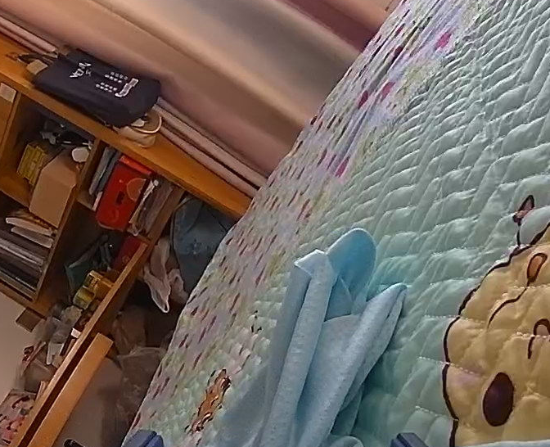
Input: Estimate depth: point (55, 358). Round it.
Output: 2.1 meters
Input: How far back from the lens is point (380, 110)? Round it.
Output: 0.6 meters
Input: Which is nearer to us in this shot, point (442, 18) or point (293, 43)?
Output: point (442, 18)
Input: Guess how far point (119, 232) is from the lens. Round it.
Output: 2.2 meters
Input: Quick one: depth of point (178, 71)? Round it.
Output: 2.1 meters
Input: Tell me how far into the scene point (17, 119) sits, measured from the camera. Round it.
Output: 2.1 meters
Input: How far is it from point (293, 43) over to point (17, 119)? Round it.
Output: 1.0 meters
